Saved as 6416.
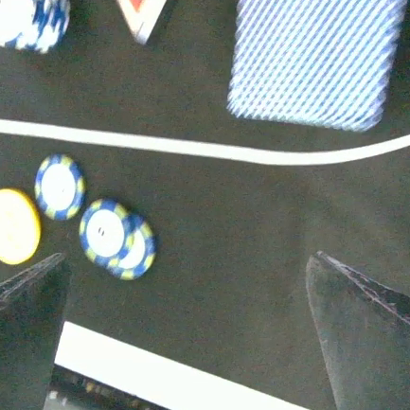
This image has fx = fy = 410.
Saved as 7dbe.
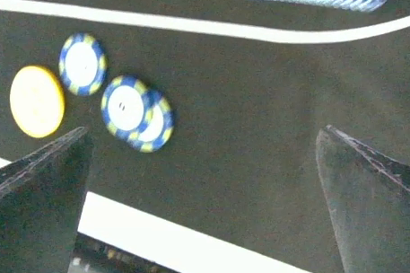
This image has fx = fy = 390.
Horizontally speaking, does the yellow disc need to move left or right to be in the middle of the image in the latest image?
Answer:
Right
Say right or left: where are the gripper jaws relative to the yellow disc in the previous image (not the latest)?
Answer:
Right
